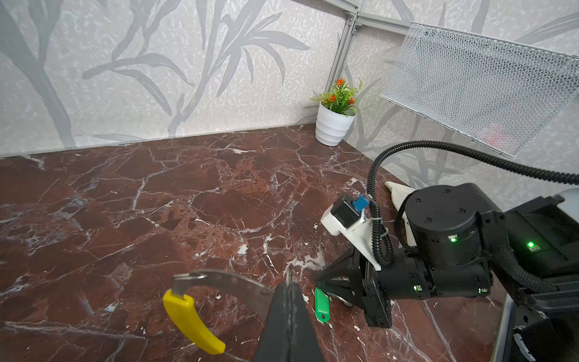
Please tell me the depth of point [124, 73] as seen from the camera.
[1] 309 mm
[2] 447 mm
2
Please tell me the depth of point [400, 301] as seen from the camera.
[1] 343 mm
[2] 481 mm
[3] 675 mm
1
Please tell me the depth of point [126, 107] as seen from the camera.
[1] 984 mm
[2] 1408 mm
[3] 687 mm
[4] 480 mm
4
Please tell me the depth of point [430, 203] as seen from the camera.
[1] 425 mm
[2] 871 mm
[3] 208 mm
3
Please tell me the depth of point [114, 88] as seen from the camera.
[1] 450 mm
[2] 292 mm
[3] 189 mm
1
Please tell me the depth of point [488, 61] as seen from the camera.
[1] 799 mm
[2] 478 mm
2
